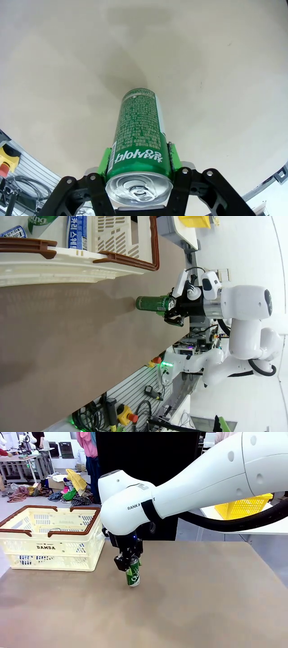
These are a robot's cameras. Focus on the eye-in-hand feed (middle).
viewer distance to the spot at pixel (14, 409) (centimeters)	17.6
